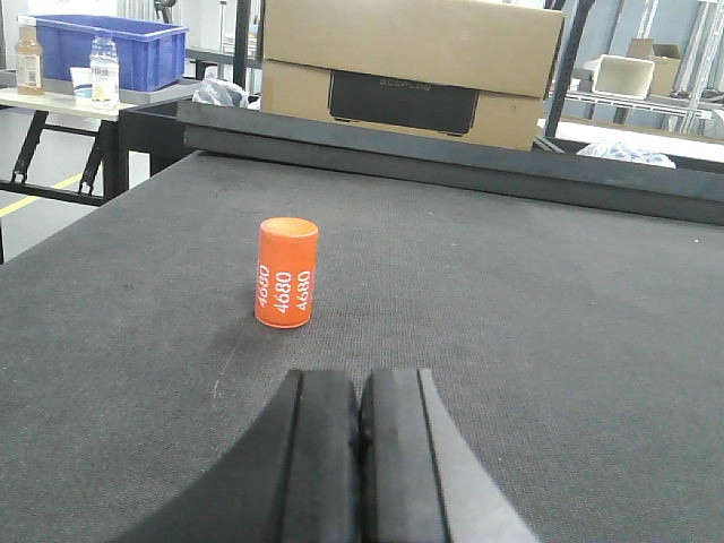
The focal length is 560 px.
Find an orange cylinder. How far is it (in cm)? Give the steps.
Position in the image: (287, 238)
Edges: (282, 328), (290, 217)
Apparent span = √((290 - 282)² + (328 - 217)²) = 111 px
Actual span ≈ 8.7 cm
Distance = focal length × actual span / apparent span = 560 × 8.7 / 111 = 43.9 cm
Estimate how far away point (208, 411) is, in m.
0.34
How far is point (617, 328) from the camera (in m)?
0.52
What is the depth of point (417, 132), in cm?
93.5
